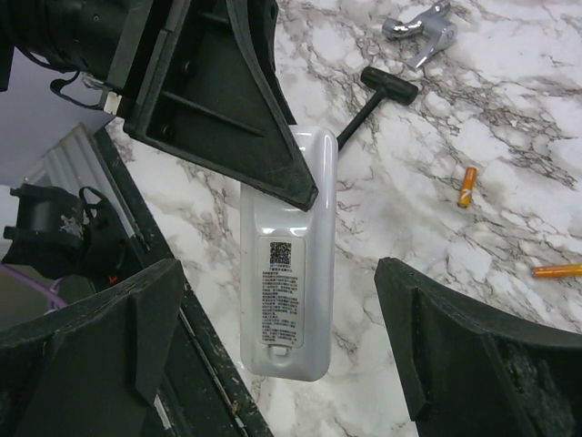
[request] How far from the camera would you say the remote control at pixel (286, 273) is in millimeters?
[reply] 175 millimetres
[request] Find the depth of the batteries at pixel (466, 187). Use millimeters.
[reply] 362 millimetres
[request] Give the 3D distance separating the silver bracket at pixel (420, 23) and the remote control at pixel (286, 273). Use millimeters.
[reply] 413 millimetres
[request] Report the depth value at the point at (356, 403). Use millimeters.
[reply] 332 millimetres
